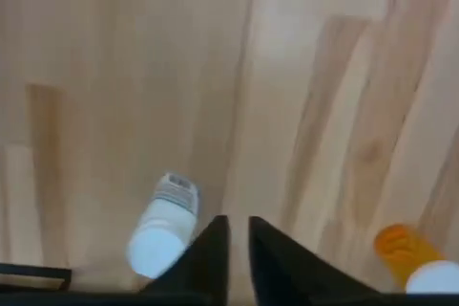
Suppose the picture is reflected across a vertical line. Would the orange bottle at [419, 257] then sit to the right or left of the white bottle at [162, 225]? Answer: Left
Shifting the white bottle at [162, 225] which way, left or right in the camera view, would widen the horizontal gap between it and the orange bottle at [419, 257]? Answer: Left
